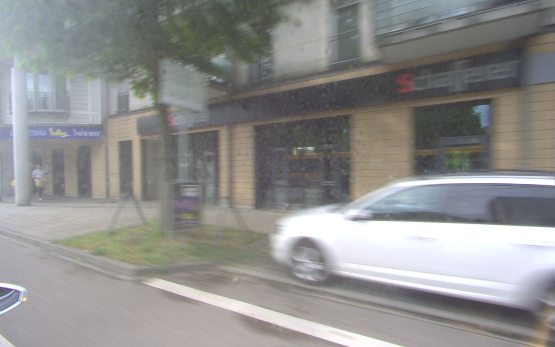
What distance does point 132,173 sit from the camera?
15.9 meters

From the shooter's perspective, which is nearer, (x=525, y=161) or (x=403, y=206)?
(x=403, y=206)

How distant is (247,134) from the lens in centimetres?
1049

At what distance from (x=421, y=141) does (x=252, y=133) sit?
42.0 feet

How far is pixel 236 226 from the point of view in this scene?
7107mm

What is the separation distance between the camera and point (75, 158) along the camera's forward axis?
1756 centimetres

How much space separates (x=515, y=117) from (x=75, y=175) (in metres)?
21.1

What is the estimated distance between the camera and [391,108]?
785 centimetres

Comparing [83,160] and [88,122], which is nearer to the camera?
[88,122]

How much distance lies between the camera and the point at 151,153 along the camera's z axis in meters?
14.5

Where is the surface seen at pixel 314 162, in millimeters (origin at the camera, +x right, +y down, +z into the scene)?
(2260, -953, 17591)

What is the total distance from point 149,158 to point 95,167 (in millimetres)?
4424

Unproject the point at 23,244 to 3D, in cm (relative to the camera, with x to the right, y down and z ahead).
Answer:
(-563, 140, 628)

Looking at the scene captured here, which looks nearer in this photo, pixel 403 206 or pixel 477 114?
pixel 403 206

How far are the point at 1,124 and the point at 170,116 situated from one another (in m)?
14.7

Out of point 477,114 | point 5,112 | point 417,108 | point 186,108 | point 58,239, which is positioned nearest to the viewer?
point 186,108

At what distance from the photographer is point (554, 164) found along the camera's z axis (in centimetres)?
617

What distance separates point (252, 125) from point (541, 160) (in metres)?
8.03

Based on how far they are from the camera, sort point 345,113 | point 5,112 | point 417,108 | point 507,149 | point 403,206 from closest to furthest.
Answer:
point 403,206, point 507,149, point 417,108, point 345,113, point 5,112

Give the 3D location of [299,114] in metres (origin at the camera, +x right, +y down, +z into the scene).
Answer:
(0.69, -2.00, 9.19)

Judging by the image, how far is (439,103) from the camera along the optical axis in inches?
286

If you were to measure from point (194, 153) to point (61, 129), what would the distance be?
27.2ft

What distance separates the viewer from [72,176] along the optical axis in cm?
1776
